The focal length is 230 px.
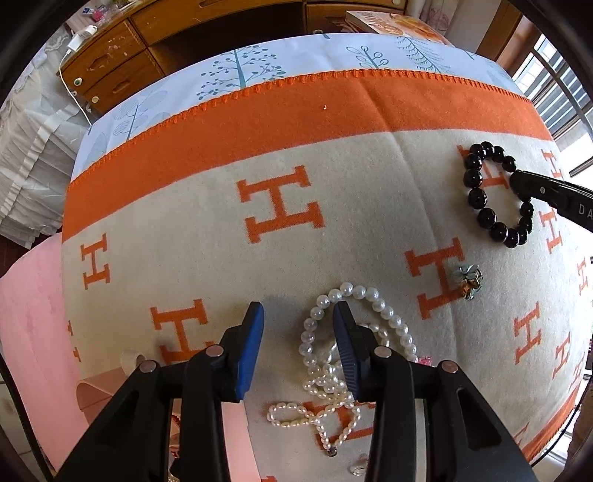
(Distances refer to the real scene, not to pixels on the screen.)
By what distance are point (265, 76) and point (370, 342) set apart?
0.214 meters

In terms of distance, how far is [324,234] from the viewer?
0.133 metres

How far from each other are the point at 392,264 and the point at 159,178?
177 mm

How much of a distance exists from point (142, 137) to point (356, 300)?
0.741 ft

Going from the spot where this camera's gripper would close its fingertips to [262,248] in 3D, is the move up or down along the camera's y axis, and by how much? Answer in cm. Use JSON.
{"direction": "up", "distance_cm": 3.7}

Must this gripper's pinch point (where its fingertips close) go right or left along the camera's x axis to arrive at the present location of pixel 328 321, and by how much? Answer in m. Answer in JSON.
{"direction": "right", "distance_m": 0.019}

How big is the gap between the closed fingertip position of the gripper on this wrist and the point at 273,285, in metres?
0.020

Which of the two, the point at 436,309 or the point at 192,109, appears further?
the point at 192,109

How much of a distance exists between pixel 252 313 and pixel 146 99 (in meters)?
0.256

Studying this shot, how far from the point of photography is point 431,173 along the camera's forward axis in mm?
133

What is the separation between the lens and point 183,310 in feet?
0.435

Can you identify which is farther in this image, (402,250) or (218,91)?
(218,91)

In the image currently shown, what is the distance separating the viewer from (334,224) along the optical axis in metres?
0.133

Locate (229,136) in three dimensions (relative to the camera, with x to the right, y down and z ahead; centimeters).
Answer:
(-4.9, -8.5, 14.9)

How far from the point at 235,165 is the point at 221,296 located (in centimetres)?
8.6

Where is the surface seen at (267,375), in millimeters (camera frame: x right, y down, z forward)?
(-17, 74, 123)

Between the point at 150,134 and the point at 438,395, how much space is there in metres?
0.261

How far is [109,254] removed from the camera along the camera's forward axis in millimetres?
144

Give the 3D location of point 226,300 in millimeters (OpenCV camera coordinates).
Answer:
(-42, 29, 132)

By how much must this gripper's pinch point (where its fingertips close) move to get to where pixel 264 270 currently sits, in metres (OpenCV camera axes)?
(-0.018, -0.024, 0.002)

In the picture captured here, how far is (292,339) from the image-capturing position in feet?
0.411

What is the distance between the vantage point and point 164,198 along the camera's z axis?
0.478 ft

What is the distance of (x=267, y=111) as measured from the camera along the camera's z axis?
0.150m

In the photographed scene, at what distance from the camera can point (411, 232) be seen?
129 millimetres
